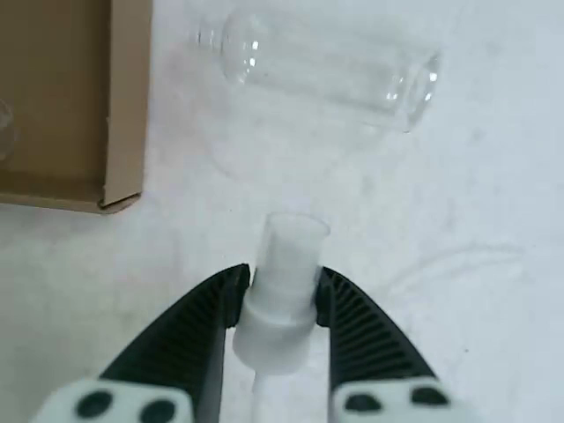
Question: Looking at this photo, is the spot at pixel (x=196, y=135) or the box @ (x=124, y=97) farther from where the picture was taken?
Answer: The spot at pixel (x=196, y=135)

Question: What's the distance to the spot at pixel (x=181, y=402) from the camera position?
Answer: Roughly 7.2 centimeters

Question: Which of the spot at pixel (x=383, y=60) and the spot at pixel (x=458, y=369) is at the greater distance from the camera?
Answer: The spot at pixel (x=458, y=369)

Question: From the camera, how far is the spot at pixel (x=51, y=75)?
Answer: Roughly 20.8 centimeters

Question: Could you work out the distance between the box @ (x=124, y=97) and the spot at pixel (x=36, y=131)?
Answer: Roughly 7.1 centimeters

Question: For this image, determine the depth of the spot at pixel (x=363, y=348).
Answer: Roughly 9.2 centimeters

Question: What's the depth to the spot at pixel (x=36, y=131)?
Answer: Roughly 21.5 centimeters

